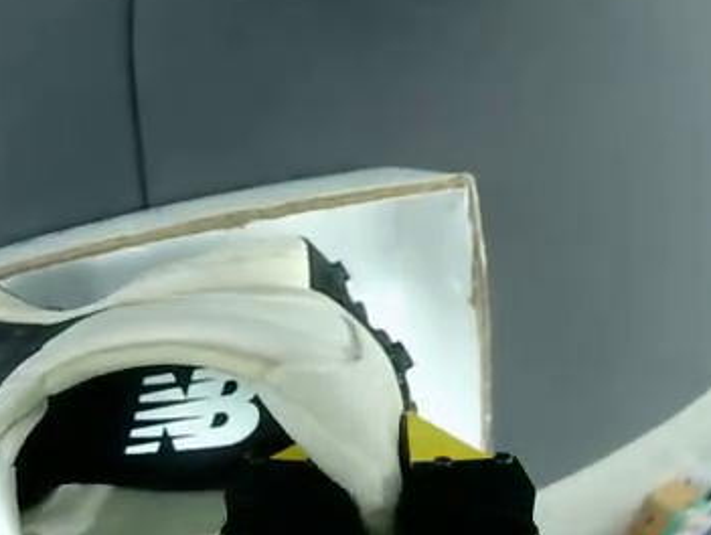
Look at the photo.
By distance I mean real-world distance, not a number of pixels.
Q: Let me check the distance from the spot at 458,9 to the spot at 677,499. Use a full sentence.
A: A straight line from the spot at 458,9 to the spot at 677,499 would be 107.9 inches long.
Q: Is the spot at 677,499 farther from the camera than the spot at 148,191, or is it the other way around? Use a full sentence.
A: Measured from the camera, the farther of the spot at 677,499 and the spot at 148,191 is the spot at 677,499.
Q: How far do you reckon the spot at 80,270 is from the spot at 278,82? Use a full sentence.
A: The spot at 80,270 and the spot at 278,82 are 6.0 inches apart.
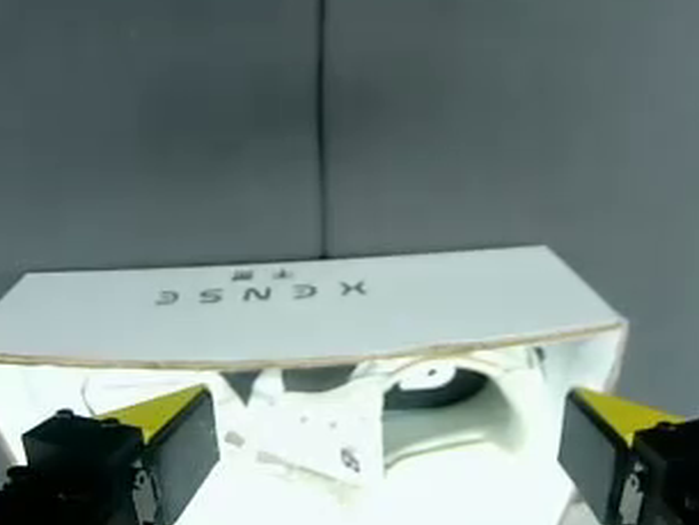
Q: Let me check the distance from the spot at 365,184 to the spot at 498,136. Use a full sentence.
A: A straight line from the spot at 365,184 to the spot at 498,136 would be 3.4 inches long.
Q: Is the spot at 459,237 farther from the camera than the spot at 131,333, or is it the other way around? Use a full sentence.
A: Measured from the camera, the farther of the spot at 459,237 and the spot at 131,333 is the spot at 459,237.
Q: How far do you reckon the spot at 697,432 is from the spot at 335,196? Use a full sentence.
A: The spot at 697,432 and the spot at 335,196 are 9.5 inches apart.
